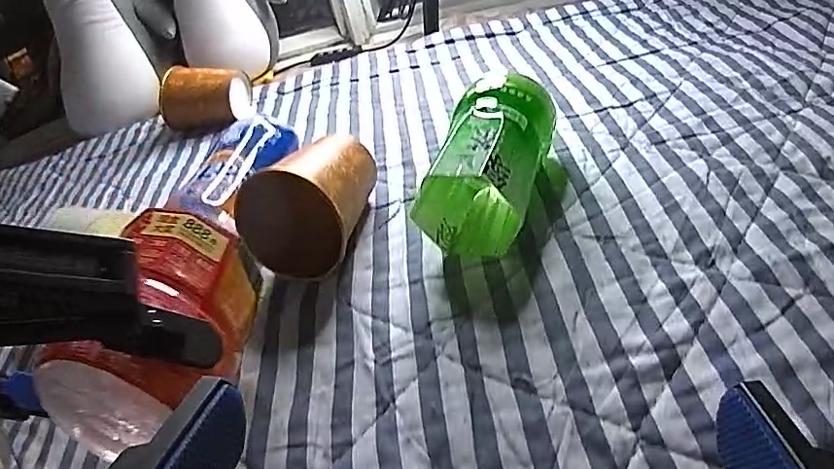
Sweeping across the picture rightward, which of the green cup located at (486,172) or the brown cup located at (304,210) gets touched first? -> The brown cup
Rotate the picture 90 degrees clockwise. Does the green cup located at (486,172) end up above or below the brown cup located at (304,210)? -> Below
